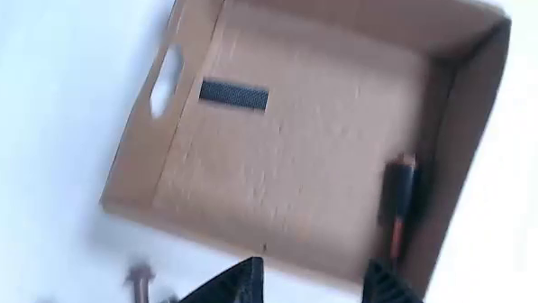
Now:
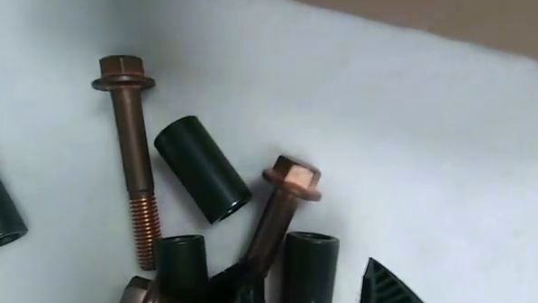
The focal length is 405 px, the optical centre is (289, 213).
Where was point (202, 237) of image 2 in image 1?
out of view
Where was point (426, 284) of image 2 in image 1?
out of view
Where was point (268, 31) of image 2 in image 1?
[219, 252]
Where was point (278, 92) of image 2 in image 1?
hidden
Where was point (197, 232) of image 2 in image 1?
out of view
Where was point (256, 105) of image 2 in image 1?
hidden
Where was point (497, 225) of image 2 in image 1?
out of view
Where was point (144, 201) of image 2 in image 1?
out of view
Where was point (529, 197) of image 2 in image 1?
out of view
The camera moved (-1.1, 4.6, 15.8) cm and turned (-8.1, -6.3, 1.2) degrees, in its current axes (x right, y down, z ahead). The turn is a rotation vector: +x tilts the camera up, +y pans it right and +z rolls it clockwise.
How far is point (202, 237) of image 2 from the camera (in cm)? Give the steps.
Match in image 1: out of view, so can't triangulate
Depth ≈ 13.9 cm
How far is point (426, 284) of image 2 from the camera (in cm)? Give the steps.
Match in image 1: out of view, so can't triangulate
Depth ≈ 13.3 cm
